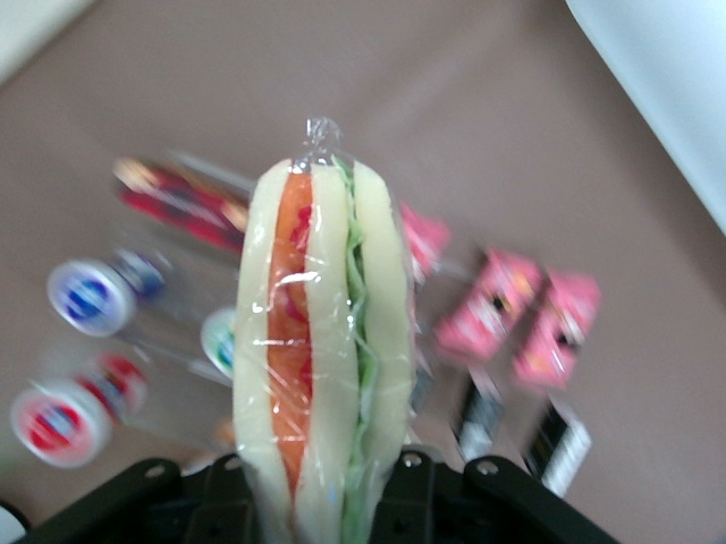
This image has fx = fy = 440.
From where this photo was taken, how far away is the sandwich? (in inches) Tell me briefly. 4.5 inches or so.
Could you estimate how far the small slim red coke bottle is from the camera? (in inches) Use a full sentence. I'd need a view that shows the small slim red coke bottle, and this one doesn't.
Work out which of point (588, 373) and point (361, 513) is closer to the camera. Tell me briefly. Point (361, 513) sits closer.
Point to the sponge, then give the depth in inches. I don't see the sponge anywhere in the frame.
